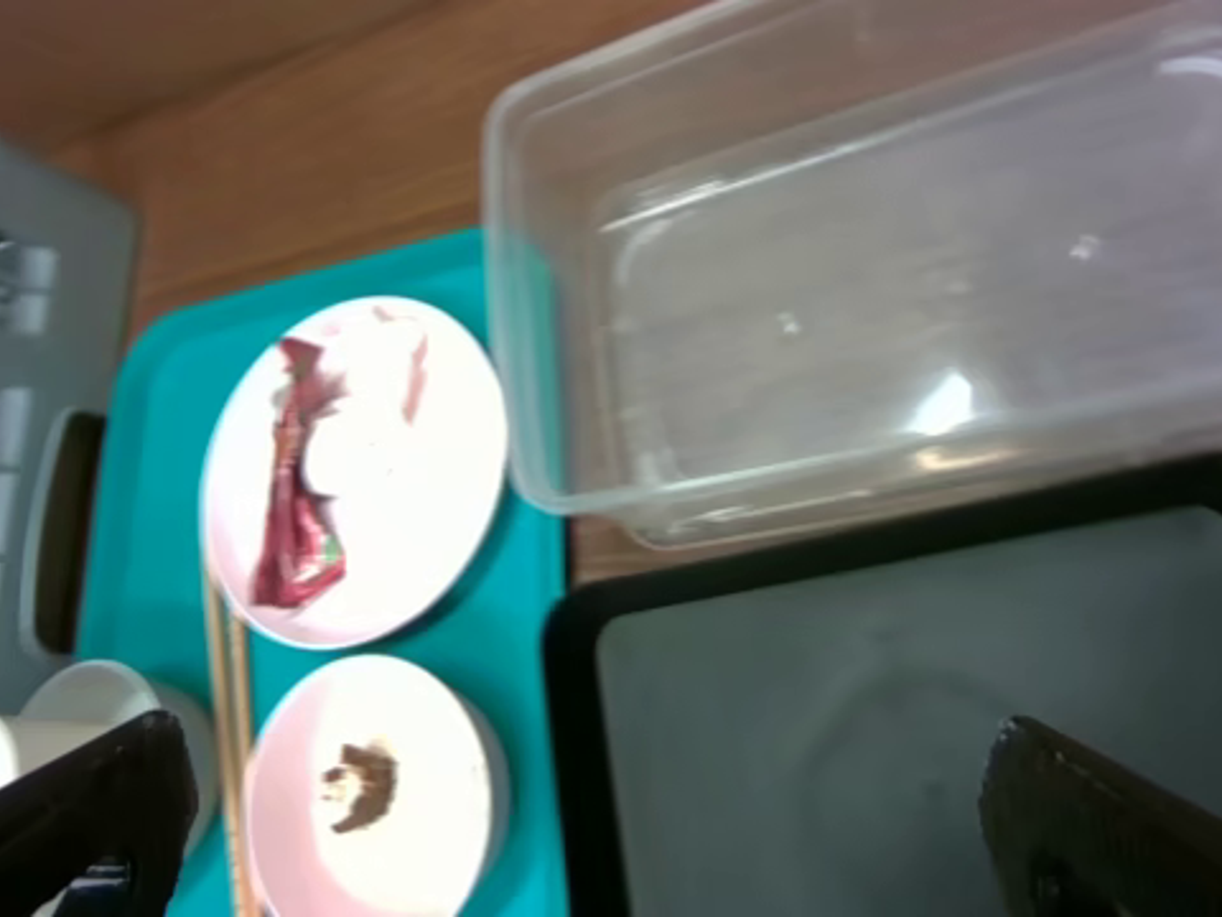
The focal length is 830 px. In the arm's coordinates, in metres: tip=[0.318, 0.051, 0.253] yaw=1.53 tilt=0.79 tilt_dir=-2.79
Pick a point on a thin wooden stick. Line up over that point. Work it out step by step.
Thin wooden stick: at (230, 689)
Going straight down, the gripper lands at: (821, 720)
Offset right in the image ≈ -0.303 m
Offset up in the image ≈ 0.012 m
Image right, in the arm's axes = (cos(yaw), sin(yaw)) = (cos(1.53), sin(1.53)) = (0.041, 0.999)
Image up, in the arm's axes = (-sin(yaw), cos(yaw)) = (-0.999, 0.041)
Move = offset right × image right + offset up × image up = -0.303 × (0.041, 0.999) + 0.012 × (-0.999, 0.041) = (-0.024, -0.302) m
New position = tip + move = (0.318, 0.051) + (-0.024, -0.302) = (0.294, -0.251) m
Length of the move = √((-0.024)² + (-0.302)²) = 0.303 m
Already lined up (within 0.02 m)? 0.303 ≥ 0.02, so no
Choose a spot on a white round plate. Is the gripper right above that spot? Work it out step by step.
White round plate: at (413, 520)
Going straight down, the gripper lands at: (821, 720)
Offset right in the image ≈ -0.191 m
Offset up in the image ≈ 0.093 m
Image right, in the arm's axes = (cos(yaw), sin(yaw)) = (cos(1.53), sin(1.53)) = (0.041, 0.999)
Image up, in the arm's axes = (-sin(yaw), cos(yaw)) = (-0.999, 0.041)
Move = offset right × image right + offset up × image up = -0.191 × (0.041, 0.999) + 0.093 × (-0.999, 0.041) = (-0.101, -0.187) m
New position = tip + move = (0.318, 0.051) + (-0.101, -0.187) = (0.217, -0.136) m
Length of the move = √((-0.101)² + (-0.187)²) = 0.213 m
Lined up (within 0.02 m)? 0.213 ≥ 0.02, so no
